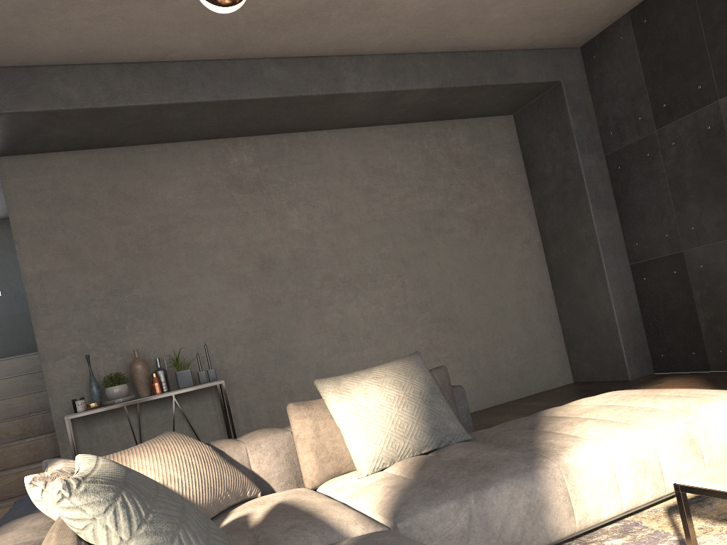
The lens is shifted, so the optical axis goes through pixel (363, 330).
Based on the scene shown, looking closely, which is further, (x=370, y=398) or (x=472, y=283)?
(x=472, y=283)

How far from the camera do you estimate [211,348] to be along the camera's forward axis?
498 centimetres

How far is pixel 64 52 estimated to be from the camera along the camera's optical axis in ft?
12.9

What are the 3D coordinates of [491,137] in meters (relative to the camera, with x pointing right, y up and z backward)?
(1.26, 1.90, -6.17)

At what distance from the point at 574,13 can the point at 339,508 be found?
4.60 m

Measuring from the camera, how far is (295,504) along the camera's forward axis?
219cm

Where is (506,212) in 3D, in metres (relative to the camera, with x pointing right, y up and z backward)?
(1.40, 1.15, -6.16)

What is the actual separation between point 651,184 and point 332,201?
2719mm

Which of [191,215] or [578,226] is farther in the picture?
[578,226]

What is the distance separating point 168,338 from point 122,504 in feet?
13.1

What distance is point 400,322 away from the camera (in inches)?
221

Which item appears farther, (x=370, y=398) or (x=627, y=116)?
(x=627, y=116)

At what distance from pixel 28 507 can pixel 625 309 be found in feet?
16.5

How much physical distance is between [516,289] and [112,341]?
12.1ft

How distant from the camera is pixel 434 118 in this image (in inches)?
231

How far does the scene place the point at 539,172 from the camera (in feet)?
20.1

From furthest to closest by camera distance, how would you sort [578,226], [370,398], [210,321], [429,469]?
1. [578,226]
2. [210,321]
3. [370,398]
4. [429,469]

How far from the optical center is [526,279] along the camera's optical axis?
6.17 meters

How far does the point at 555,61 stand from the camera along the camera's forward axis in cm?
561

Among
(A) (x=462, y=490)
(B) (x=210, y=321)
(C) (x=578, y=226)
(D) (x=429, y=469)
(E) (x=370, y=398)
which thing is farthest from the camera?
(C) (x=578, y=226)

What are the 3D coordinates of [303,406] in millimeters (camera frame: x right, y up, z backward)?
(-254, -327, -2657)

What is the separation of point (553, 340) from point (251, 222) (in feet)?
10.3

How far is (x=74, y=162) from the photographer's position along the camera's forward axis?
15.5ft
